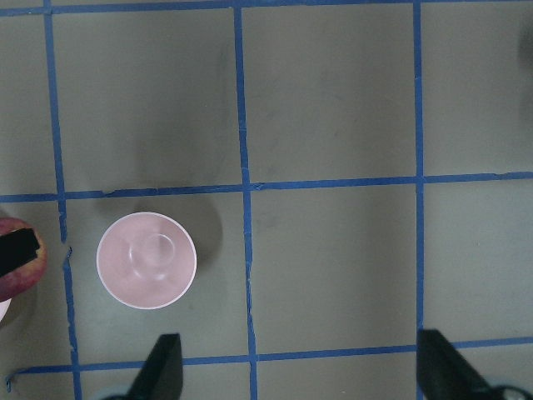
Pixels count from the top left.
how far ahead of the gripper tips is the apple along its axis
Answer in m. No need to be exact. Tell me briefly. Approx. 0.20 meters.
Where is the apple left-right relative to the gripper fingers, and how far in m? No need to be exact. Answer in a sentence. It comes to 0.25 meters left.
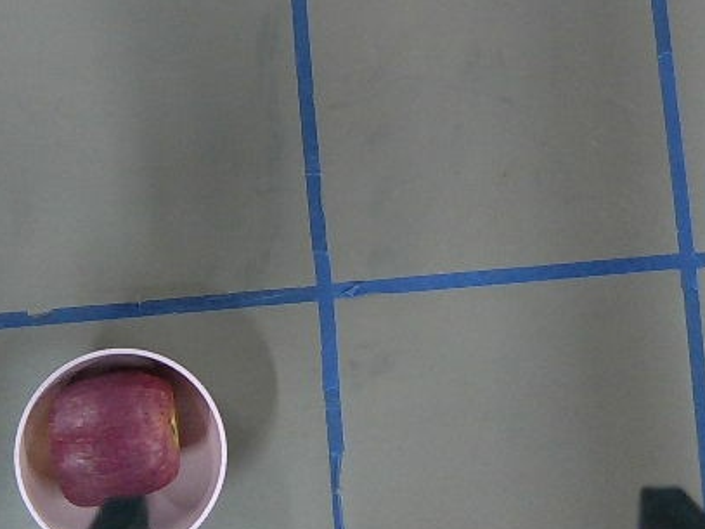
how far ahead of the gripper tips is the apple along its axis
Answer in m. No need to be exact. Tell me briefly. Approx. 0.28 meters.
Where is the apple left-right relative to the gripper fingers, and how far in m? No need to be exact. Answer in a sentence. It comes to 0.14 meters left.
